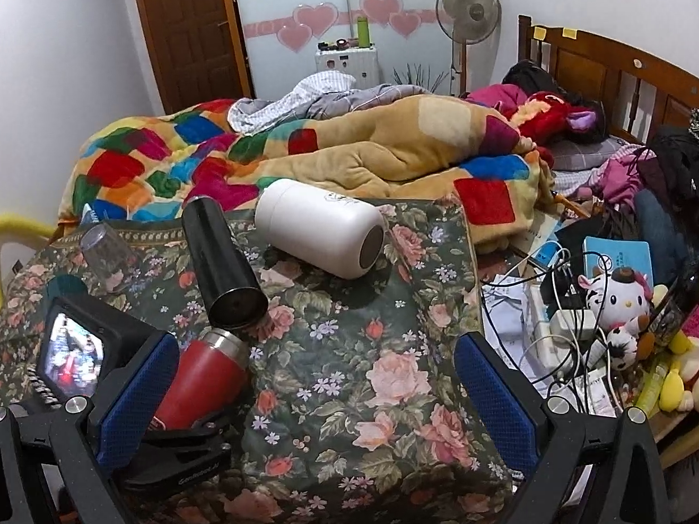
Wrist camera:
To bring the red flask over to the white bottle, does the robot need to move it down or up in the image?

up

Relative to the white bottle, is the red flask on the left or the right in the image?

left

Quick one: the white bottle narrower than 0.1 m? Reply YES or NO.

YES

